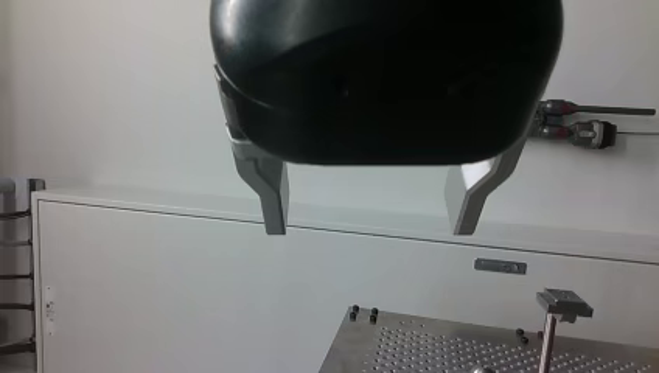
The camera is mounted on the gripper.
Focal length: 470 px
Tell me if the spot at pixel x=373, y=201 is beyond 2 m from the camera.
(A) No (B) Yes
A
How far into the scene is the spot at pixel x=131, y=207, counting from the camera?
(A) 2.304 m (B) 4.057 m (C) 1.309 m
C
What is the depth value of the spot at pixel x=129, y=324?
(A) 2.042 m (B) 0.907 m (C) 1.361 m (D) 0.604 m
C
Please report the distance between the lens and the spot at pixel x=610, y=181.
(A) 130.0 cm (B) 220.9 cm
A
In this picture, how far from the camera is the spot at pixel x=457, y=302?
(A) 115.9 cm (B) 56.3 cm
A
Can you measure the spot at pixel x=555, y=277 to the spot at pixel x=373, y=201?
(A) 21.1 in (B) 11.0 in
A
